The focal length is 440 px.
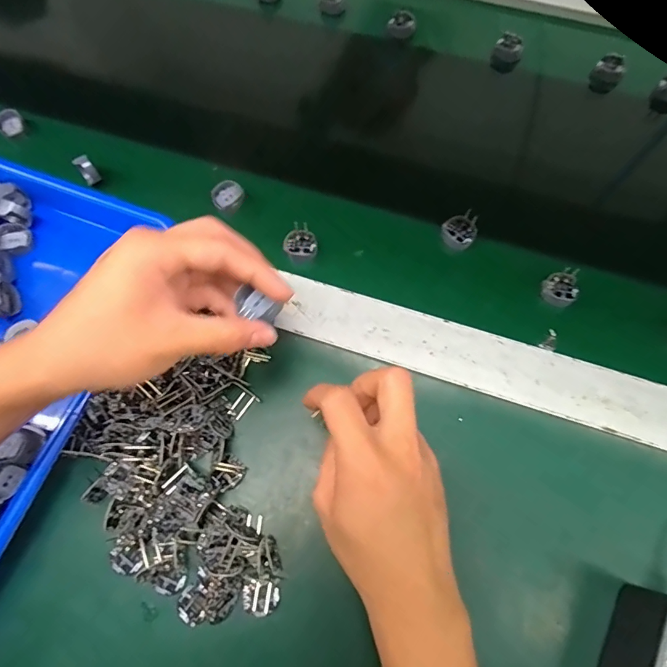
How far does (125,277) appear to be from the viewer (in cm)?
22.0

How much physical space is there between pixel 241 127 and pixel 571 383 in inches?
33.26

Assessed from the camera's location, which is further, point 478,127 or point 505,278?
point 478,127

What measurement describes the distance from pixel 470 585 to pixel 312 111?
0.907m

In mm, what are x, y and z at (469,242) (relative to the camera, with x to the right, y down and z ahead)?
(119, -80, 384)

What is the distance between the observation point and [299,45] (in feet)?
2.799

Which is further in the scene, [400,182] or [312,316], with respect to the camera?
[400,182]

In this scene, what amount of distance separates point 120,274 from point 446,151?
0.769 metres

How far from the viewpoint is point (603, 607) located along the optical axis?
28.5 centimetres

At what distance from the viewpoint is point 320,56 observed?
865mm

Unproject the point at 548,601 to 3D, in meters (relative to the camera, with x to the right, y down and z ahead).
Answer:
(0.144, 0.180, 0.295)

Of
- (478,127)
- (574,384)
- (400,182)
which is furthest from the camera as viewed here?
(400,182)

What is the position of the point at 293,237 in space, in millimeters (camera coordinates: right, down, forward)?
(-35, -86, 389)

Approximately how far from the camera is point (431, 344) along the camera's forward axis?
0.349 m

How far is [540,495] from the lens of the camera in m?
0.319

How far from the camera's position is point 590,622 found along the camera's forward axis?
0.283 m

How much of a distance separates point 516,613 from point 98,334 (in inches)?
12.33

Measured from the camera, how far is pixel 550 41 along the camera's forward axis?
26.20 inches

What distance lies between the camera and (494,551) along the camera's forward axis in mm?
311

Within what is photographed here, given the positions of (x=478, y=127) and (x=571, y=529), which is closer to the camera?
(x=571, y=529)

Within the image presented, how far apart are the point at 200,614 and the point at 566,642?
0.778ft

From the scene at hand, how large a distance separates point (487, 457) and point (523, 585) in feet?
0.284

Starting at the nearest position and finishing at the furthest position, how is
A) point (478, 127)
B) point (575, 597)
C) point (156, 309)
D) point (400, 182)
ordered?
point (156, 309) → point (575, 597) → point (478, 127) → point (400, 182)
